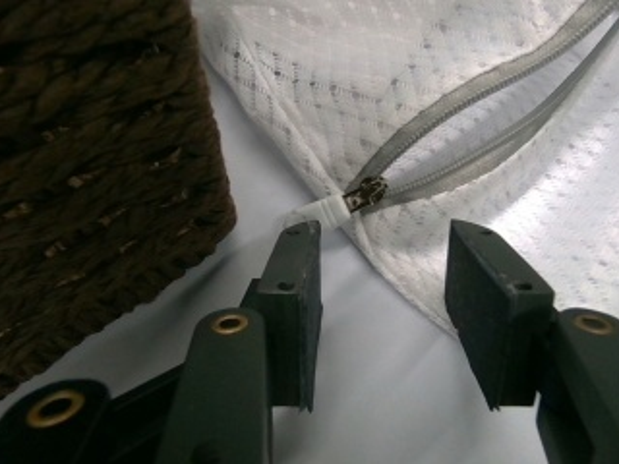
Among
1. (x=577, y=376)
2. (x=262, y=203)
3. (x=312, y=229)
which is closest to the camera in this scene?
(x=577, y=376)

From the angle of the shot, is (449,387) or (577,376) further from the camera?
(449,387)

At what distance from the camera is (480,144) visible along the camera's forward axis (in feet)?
0.400

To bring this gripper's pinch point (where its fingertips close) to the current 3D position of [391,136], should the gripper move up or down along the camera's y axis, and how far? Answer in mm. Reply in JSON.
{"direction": "up", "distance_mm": 35}

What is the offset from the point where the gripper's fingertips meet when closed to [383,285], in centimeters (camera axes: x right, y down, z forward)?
(0.0, 0.6, -1.0)

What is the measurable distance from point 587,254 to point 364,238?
0.061 meters

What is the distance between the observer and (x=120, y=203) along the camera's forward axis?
8.3 cm

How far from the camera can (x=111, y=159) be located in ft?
0.245

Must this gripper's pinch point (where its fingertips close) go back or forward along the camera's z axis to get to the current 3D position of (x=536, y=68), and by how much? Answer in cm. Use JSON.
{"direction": "forward", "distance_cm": 2.9}

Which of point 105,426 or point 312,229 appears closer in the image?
point 105,426

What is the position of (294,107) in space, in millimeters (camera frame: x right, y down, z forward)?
(-4, -36, 120)

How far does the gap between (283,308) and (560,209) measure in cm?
9.1

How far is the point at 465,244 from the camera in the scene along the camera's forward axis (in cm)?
8.3

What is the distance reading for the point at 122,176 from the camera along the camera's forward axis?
7.9 centimetres

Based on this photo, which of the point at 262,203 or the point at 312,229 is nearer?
the point at 312,229

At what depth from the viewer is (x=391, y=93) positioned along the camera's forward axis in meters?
0.125

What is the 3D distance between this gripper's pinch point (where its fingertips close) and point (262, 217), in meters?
0.036

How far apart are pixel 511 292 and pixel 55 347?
9.8 cm

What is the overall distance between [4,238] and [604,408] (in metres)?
0.092

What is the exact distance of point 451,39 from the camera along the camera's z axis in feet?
0.469

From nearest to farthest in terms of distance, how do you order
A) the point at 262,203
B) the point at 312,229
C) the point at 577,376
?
the point at 577,376 → the point at 312,229 → the point at 262,203

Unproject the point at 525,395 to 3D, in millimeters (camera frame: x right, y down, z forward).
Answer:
(38, 29, 72)

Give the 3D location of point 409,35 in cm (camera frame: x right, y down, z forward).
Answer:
(3.4, -6.8, 14.2)

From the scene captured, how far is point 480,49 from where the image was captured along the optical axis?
0.472 feet

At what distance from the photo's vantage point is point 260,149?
0.435ft

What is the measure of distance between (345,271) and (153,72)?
0.202 ft

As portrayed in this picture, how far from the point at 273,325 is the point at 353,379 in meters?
0.042
